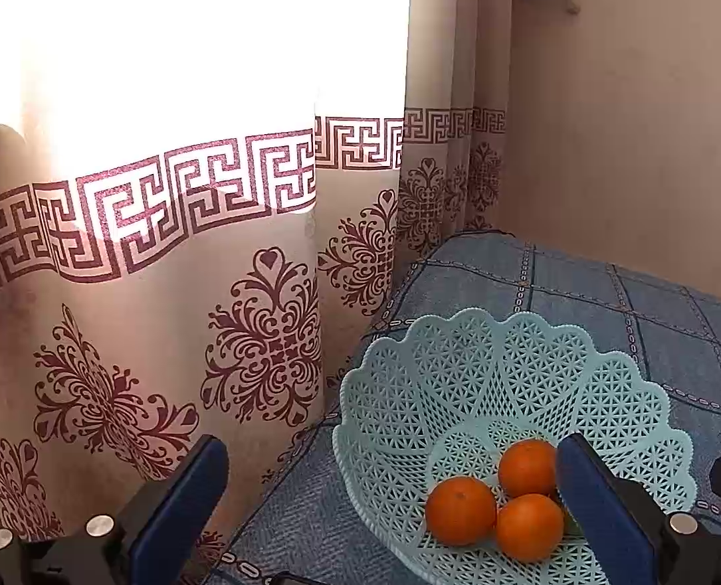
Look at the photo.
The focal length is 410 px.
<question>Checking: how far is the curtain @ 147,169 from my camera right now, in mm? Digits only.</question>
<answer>164</answer>
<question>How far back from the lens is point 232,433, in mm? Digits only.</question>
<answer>266</answer>
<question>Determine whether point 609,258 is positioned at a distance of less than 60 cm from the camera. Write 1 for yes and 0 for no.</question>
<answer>0</answer>
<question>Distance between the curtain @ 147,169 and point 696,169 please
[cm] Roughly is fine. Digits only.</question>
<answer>125</answer>
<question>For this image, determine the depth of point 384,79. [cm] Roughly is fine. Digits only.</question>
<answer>34</answer>
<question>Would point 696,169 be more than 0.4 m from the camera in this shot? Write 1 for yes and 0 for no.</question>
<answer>1</answer>
